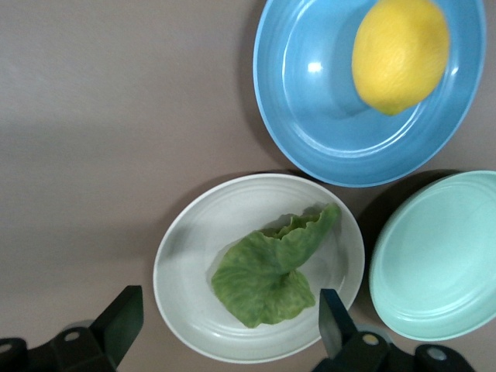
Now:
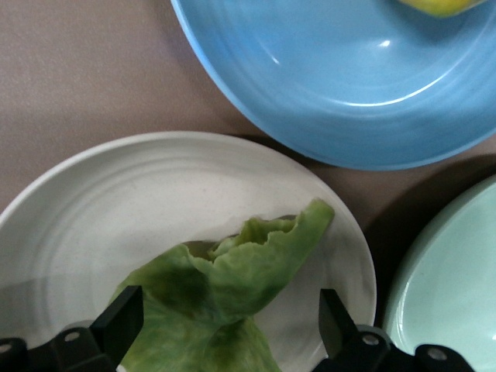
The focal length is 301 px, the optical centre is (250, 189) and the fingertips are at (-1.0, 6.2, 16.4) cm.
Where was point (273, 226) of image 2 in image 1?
[306, 219]
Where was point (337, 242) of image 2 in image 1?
[342, 225]
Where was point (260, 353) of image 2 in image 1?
[300, 291]
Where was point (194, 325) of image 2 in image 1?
[263, 277]
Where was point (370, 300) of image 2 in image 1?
[361, 258]
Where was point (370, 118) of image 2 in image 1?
[356, 159]
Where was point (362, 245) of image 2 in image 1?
[355, 227]
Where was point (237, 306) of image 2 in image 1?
[291, 262]
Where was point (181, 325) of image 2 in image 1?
[255, 277]
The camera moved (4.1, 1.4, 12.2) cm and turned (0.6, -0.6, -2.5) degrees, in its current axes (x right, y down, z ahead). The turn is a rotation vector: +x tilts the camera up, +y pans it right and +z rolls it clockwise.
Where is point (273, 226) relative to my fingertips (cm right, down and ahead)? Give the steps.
Same point in image 1: (306, 219)
Lens distortion: small
Without the rotation = (306, 219) rotated by (-0.6, 0.6, 2.5) degrees = (308, 225)
Parallax in x = 308 - 273 = 35 px
Pixels from centre = 308 - 250 = 58 px
Depth = (focal length × move right - pixels from centre × move ahead) / parallax = (301 × 4.1 - 58 × 12.2) / 35 = (1234.1 - 707.6) / 35 = 526.5 / 35 = 15.0 cm
Right of the camera = (x - centre x) × depth / focal length = (273 - 250) × 15.0 / 301 = 1.1 cm
Down from the camera = (y - centre y) × depth / focal length = (226 - 189) × 15.0 / 301 = 1.8 cm
From the fingertips = (right, down, depth) - fingertips = (1.1, 1.8, 15.0) - (-1.0, 6.2, 16.4) = (2.1, -4.4, -1.4) cm
Is that point where the fingertips would close? no
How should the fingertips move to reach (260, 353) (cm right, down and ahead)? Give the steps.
Same point in image 1: (300, 291)
Lens distortion: small
Without the rotation = (300, 291) rotated by (-0.6, 0.6, 2.5) degrees = (299, 297)
Parallax in y = 297 - 353 = -56 px
Pixels from centre = 297 - 189 = 108 px
Depth = (focal length × move down - pixels from centre × move ahead) / parallax = (301 × 1.4 - 108 × 12.2) / (-56) = (421.4 - 1317.6) / (-56) = -896.2 / (-56) = 16.0 cm
Right of the camera = (x - centre x) × depth / focal length = (260 - 250) × 16.0 / 301 = 0.5 cm
Down from the camera = (y - centre y) × depth / focal length = (353 - 189) × 16.0 / 301 = 8.7 cm
From the fingertips = (right, down, depth) - fingertips = (0.5, 8.7, 16.0) - (-1.0, 6.2, 16.4) = (1.5, 2.5, -0.4) cm
Is that point where the fingertips would close? no
